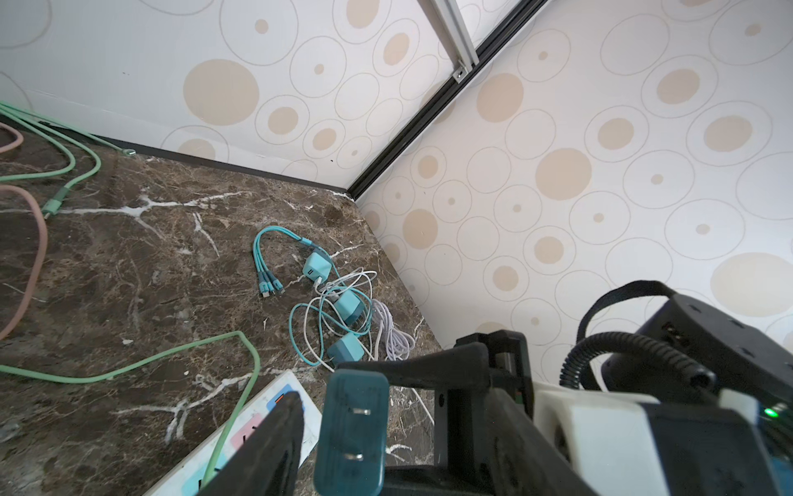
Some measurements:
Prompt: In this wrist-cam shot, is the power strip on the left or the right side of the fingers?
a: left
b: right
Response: a

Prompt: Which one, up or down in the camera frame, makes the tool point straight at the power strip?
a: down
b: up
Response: a

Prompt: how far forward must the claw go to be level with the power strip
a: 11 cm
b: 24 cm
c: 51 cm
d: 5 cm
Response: a

